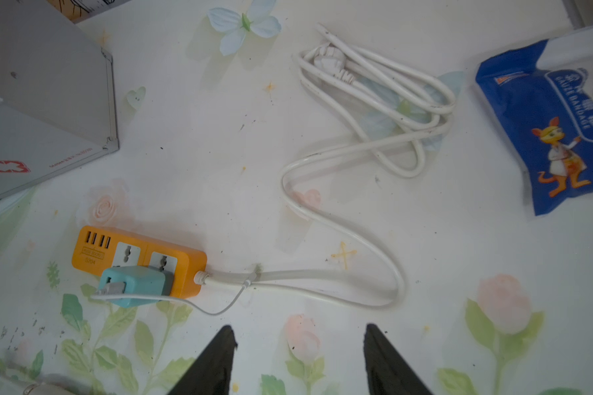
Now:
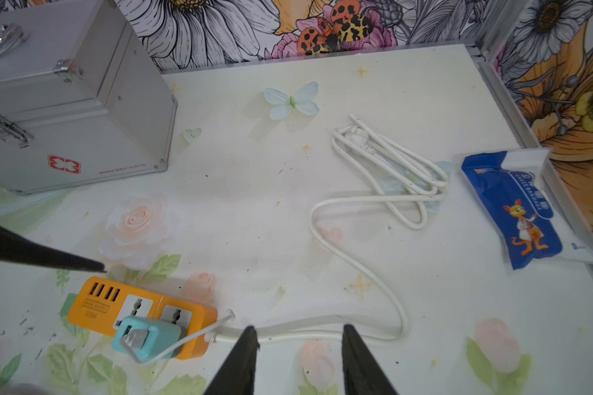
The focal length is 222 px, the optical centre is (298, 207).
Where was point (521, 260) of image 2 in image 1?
[547, 204]
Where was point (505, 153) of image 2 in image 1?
[544, 43]
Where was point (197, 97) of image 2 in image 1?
[131, 43]
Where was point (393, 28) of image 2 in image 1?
out of view
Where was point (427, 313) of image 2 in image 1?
[421, 276]
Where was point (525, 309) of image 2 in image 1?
[545, 260]
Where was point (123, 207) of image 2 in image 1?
[87, 199]
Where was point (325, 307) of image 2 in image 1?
[306, 282]
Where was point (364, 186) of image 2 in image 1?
[344, 129]
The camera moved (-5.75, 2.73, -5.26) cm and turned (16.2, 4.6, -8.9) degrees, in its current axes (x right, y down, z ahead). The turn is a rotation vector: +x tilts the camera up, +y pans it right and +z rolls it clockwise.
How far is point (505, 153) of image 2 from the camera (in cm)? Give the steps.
In image 1: (544, 43)
Lens distortion: small, but non-square pixels can throw off triangulation
Depth by eye ≈ 29.2 cm
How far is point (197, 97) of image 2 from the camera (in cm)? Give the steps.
In image 1: (131, 43)
Lens distortion: small, but non-square pixels can throw off triangulation
Depth by eye ≈ 43.8 cm
